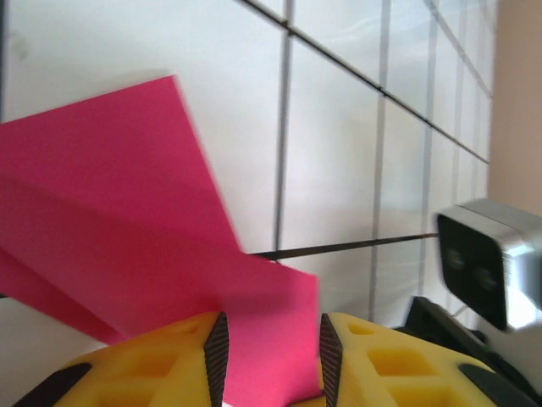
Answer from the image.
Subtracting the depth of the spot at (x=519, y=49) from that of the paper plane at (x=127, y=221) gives -458 mm.
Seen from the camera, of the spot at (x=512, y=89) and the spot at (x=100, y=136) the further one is the spot at (x=512, y=89).
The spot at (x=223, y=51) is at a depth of 121 mm.
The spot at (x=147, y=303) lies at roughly 100 mm from the camera.
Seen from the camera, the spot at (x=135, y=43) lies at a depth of 97 mm.
